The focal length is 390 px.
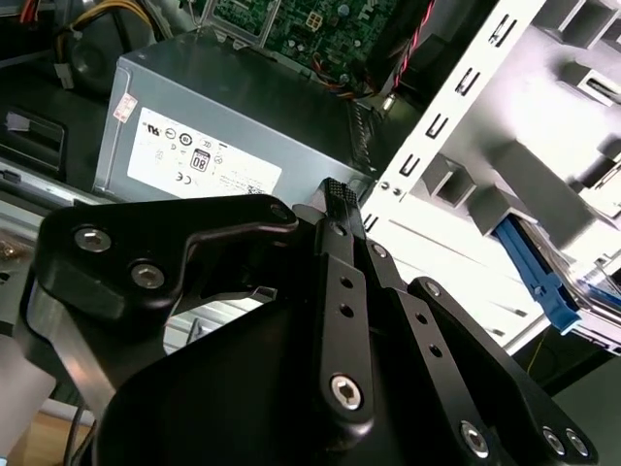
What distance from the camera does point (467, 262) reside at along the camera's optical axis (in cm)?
43.2

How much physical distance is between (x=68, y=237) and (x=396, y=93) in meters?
0.16

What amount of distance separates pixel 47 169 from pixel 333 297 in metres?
0.20

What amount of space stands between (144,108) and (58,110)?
164mm

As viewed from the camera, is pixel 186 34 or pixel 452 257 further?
pixel 452 257

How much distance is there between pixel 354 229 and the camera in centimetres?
13.5

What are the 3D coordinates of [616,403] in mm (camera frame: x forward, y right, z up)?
(1578, 1276, -715)

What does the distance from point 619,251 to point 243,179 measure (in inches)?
16.91

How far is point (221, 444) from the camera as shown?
0.06m

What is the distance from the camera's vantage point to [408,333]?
0.09m

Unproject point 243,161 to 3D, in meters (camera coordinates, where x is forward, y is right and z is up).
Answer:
(0.206, -0.036, 0.037)

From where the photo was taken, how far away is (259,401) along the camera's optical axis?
2.54 inches

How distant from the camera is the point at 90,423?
0.96 metres

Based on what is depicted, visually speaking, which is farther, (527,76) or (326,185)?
(527,76)

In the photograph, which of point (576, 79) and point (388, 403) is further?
point (576, 79)

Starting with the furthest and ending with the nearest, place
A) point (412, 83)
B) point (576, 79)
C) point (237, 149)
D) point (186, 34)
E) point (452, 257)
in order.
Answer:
1. point (452, 257)
2. point (576, 79)
3. point (186, 34)
4. point (237, 149)
5. point (412, 83)

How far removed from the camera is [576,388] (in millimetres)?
1741

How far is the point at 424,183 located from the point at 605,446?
1899 millimetres

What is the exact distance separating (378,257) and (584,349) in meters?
2.00

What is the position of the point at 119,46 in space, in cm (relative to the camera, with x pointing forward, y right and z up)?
(31.6, -15.7, 15.4)

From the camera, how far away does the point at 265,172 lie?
0.685ft

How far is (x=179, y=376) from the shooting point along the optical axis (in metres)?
0.06

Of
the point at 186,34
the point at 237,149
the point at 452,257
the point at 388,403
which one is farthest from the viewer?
the point at 452,257
